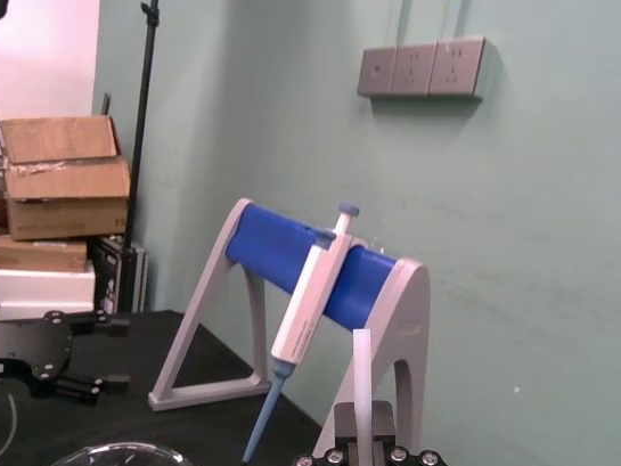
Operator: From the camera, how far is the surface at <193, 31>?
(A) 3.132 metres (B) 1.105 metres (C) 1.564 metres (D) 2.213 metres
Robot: C
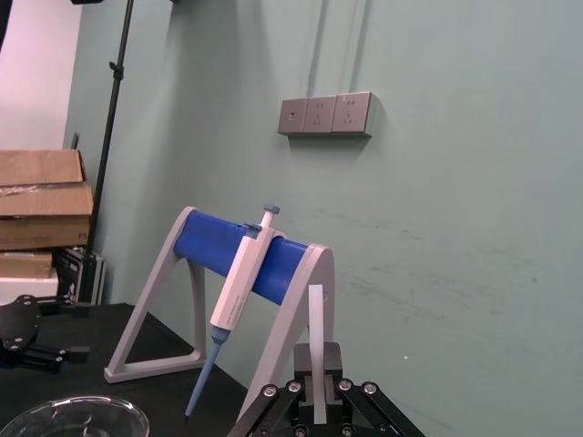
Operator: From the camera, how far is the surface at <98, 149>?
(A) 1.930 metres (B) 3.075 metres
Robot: A
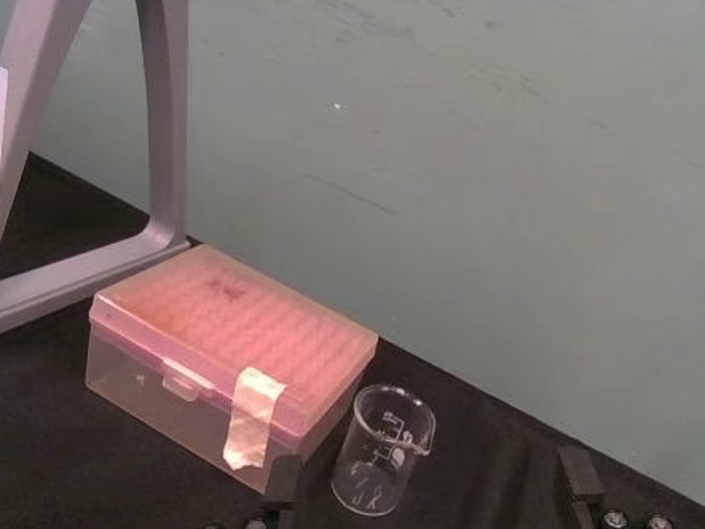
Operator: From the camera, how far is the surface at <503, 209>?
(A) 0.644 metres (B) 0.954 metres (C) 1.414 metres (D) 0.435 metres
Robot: A
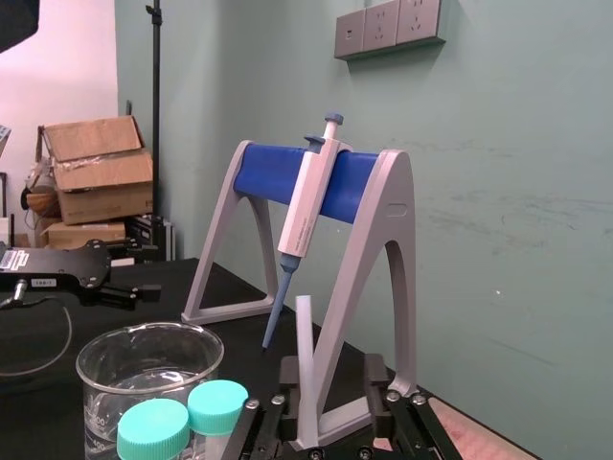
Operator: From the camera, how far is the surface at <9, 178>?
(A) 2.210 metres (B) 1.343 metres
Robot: A
